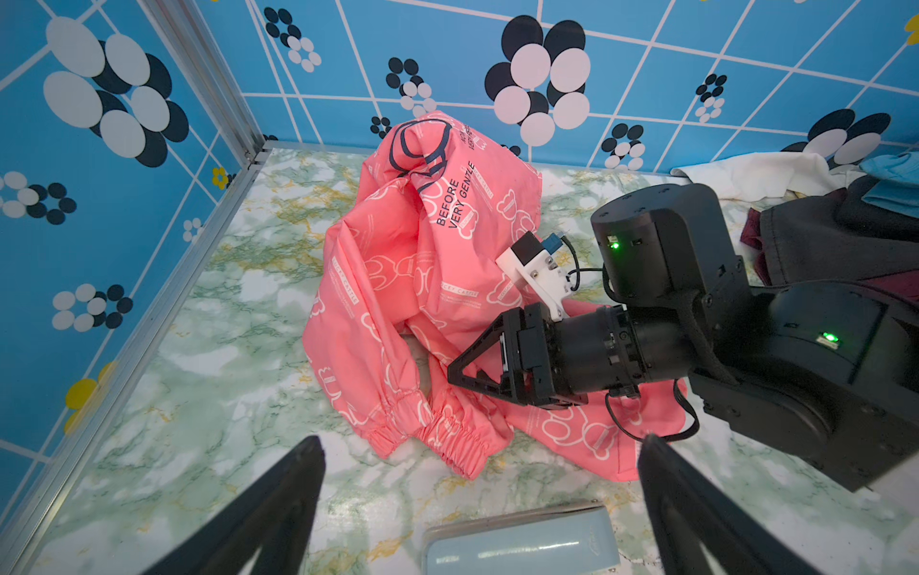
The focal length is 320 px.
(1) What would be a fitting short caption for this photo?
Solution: Robot arm handling a pink garment
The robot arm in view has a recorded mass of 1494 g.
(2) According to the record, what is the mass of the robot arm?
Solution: 1494 g
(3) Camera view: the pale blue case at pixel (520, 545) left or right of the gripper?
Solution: right
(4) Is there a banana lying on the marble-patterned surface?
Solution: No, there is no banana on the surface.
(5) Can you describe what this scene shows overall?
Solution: A black robotic arm with a gripper reaches over a crumpled pink garment on a marble-patterned surface. Dark folded fabrics and a white cloth lie to the right, and a pale blue case sits near the bottom edge. The backdrop is blue with white lines and black, white and yellow flower shapes.
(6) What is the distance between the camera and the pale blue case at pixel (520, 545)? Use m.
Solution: 0.224 metres
